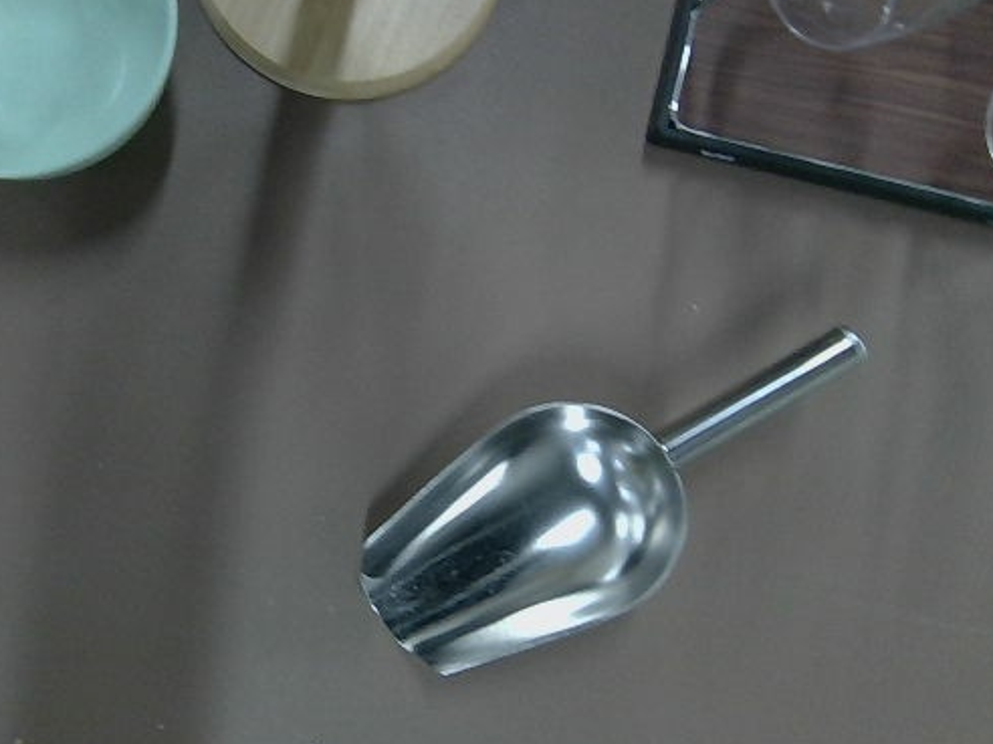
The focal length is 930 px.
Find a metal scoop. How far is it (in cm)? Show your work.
Location: (549, 529)
Edges: (392, 632), (846, 330)
Size in pixels = sqrt((846 - 392)^2 + (632 - 330)^2) = 545 px
Actual size: about 23.7 cm
Depth = focal length * actual size / size in pixels = 930 * 23.7 / 545 = 40.4 cm
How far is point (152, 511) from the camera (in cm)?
43.0
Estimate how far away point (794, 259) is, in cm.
45.0
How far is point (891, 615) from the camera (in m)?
0.447
